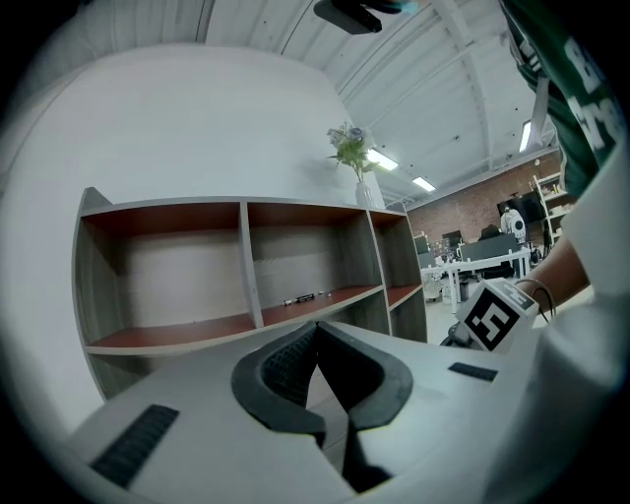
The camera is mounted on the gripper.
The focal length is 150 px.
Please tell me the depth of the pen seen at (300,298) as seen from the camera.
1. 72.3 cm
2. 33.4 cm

2. 33.4 cm

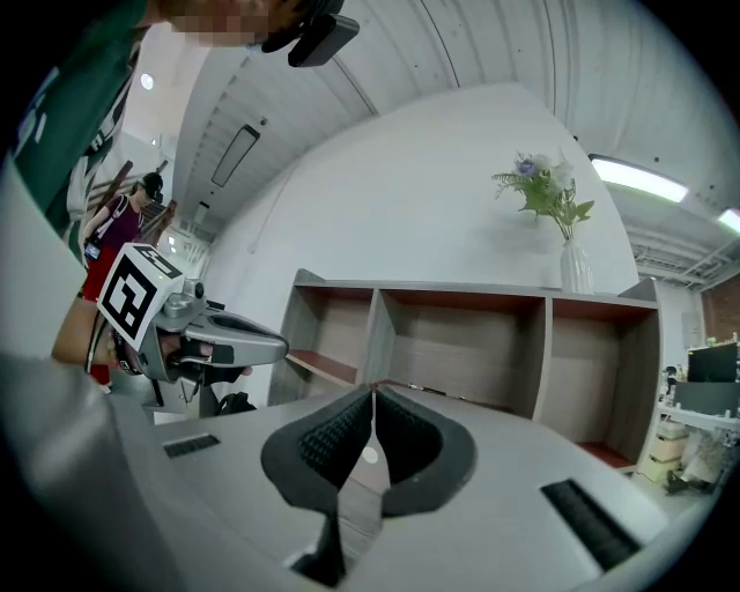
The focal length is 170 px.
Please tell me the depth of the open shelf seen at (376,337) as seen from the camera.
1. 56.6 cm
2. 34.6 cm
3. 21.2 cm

2. 34.6 cm

